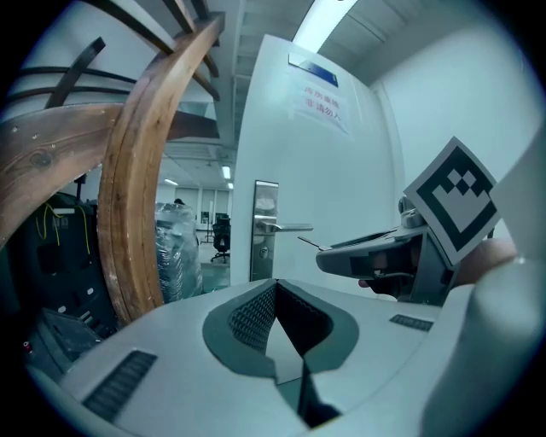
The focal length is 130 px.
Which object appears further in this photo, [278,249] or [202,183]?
[202,183]

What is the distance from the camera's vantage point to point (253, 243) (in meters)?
0.349

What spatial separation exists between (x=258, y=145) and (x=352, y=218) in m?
0.443

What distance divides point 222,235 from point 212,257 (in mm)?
603

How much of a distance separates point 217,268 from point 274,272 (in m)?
2.389

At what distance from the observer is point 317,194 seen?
416 mm

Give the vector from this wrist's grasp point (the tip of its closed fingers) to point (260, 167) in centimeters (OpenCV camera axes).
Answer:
(-4.8, -19.5, 24.0)

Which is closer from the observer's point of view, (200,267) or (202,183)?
(200,267)

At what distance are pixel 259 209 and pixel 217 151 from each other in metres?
2.815

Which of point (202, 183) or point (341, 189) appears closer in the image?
point (341, 189)

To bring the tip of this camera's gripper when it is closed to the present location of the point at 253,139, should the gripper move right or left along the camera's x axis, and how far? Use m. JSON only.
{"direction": "left", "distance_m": 0.069}

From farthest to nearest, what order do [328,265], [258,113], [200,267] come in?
[200,267]
[258,113]
[328,265]

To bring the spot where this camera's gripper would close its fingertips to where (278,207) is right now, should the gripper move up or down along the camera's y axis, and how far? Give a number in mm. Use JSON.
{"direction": "up", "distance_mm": 82}

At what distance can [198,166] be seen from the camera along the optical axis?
2982 mm

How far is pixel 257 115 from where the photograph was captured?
1.096ft

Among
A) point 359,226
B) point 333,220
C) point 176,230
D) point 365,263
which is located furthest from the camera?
point 176,230

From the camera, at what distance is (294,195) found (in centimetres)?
38.9

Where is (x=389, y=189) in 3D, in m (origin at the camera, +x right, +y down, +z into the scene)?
(0.651, -0.158, 0.581)

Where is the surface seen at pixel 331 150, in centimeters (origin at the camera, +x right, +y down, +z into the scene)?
(21.2, -25.2, 42.9)

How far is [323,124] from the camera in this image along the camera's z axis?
1.358 feet

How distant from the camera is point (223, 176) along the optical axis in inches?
124.87

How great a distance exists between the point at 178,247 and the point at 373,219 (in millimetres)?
1196

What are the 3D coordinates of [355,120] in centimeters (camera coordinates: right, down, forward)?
(39.0, -47.0, 47.6)

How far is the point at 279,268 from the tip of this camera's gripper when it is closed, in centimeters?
29.5

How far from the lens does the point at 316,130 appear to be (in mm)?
405

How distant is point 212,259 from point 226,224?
0.913m

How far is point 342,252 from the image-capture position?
4.86 inches
